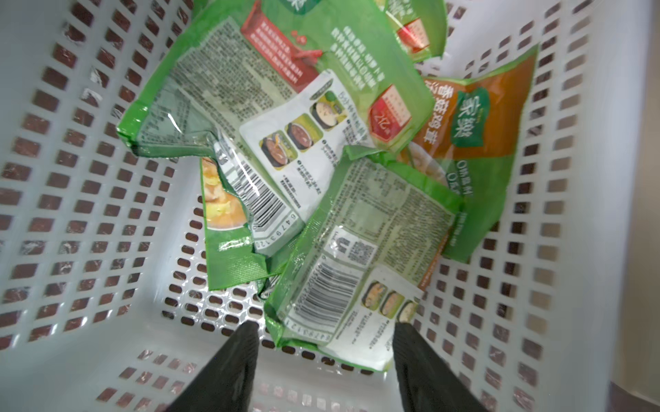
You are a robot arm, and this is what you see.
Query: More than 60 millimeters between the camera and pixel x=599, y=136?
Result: Yep.
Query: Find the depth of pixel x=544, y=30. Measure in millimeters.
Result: 140 millimeters.
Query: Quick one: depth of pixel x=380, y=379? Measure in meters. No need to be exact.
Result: 0.18 meters.
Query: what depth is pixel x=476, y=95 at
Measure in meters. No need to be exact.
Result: 0.16 meters.
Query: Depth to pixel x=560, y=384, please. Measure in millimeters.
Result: 94 millimeters.
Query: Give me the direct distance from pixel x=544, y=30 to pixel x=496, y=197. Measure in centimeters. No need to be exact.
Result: 10 centimeters.
